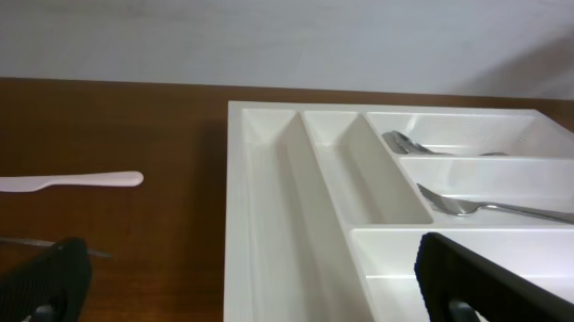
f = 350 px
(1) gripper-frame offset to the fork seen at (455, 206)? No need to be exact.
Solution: The hand-frame displacement from the fingertips to the fork seen at (455, 206) is 22cm right, 17cm down and 23cm forward.
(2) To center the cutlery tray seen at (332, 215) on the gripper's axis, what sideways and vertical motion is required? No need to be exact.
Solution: Shift 7cm right and 12cm down.
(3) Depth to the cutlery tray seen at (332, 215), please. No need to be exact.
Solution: It's about 30cm away.
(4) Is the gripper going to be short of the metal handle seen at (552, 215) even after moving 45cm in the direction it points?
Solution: no
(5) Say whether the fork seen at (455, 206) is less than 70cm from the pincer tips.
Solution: yes
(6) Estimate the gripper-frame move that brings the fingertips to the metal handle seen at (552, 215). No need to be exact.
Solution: It's 32cm right, 18cm down and 22cm forward in the gripper's frame.
